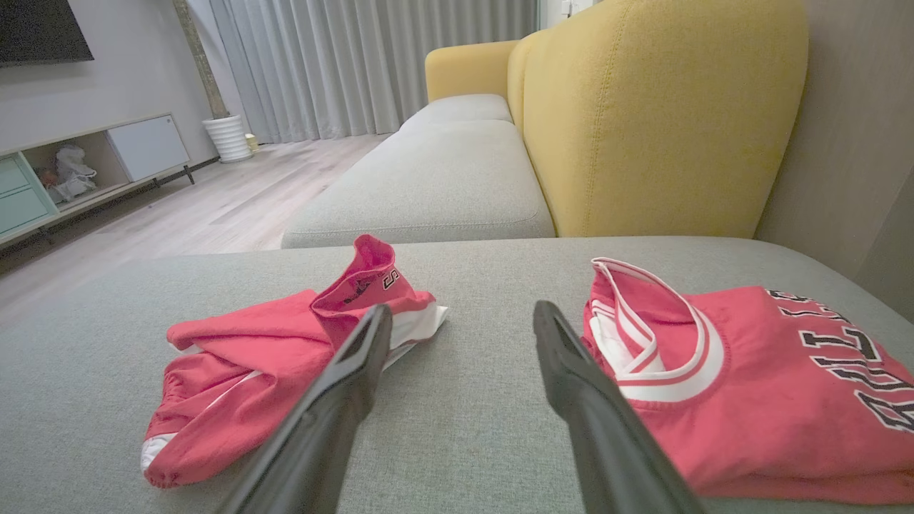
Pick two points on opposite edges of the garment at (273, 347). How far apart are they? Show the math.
Actual size: about 20.2 cm
Endpoints: (146, 431), (395, 268)
Size in pixels = sqrt((395 - 146)^2 + (431 - 268)^2) = 298 px
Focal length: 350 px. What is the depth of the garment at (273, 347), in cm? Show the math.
Depth = focal length * actual size / size in pixels = 350 * 20.2 / 298 = 23.7 cm
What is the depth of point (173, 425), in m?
0.231
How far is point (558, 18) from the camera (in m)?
2.162
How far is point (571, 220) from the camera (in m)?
0.633
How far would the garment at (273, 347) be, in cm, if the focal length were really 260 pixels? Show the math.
Depth = focal length * actual size / size in pixels = 260 * 20.2 / 298 = 17.6 cm
